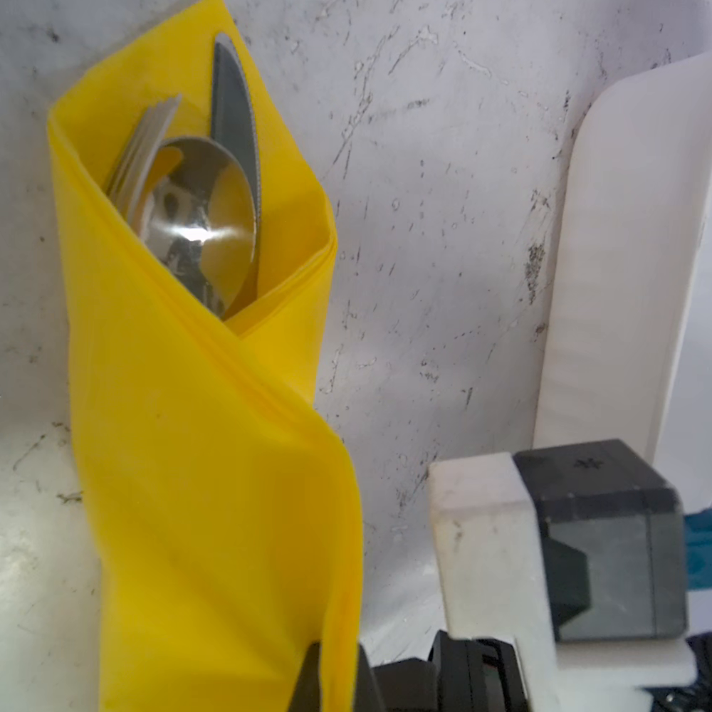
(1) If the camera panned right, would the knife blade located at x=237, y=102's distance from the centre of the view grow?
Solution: Yes
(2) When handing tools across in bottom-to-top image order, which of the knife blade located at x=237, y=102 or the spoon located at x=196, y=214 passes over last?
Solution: The knife blade
